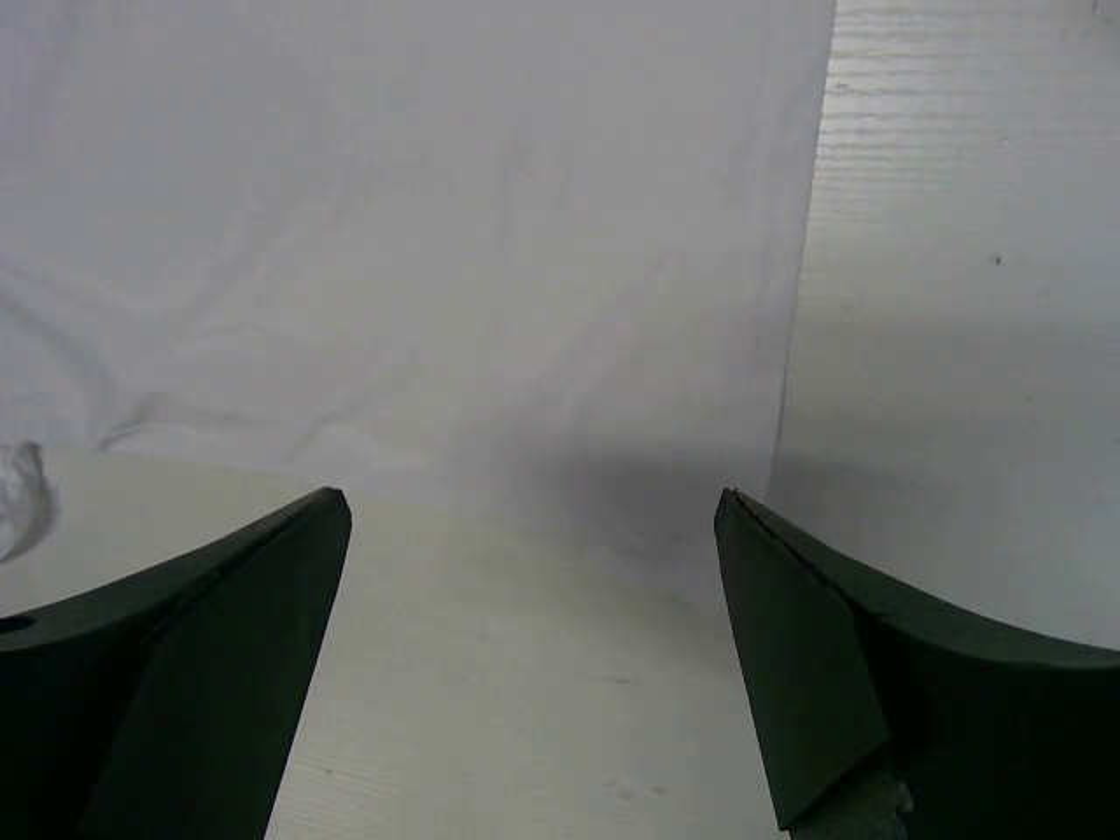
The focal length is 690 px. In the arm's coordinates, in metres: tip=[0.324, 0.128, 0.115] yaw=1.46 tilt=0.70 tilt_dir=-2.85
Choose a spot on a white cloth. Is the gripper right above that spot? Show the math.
White cloth: at (445, 252)
Going straight down, the gripper lands at: (633, 408)
Gap right in the picture ≈ -0.071 m
Gap up in the picture ≈ 0.052 m
Picture right, in the arm's axes = (cos(yaw), sin(yaw)) = (cos(1.46), sin(1.46)) = (0.111, 0.994)
Picture up, in the arm's axes = (-sin(yaw), cos(yaw)) = (-0.994, 0.111)
Move = gap right × picture right + gap up × picture up = -0.071 × (0.111, 0.994) + 0.052 × (-0.994, 0.111) = (-0.060, -0.065) m
Target = tip + move = (0.324, 0.128) + (-0.060, -0.065) = (0.264, 0.063) m
Length of the move = √((-0.060)² + (-0.065)²) = 0.088 m
Lined up (within 0.02 m)? 0.088 ≥ 0.02, so no
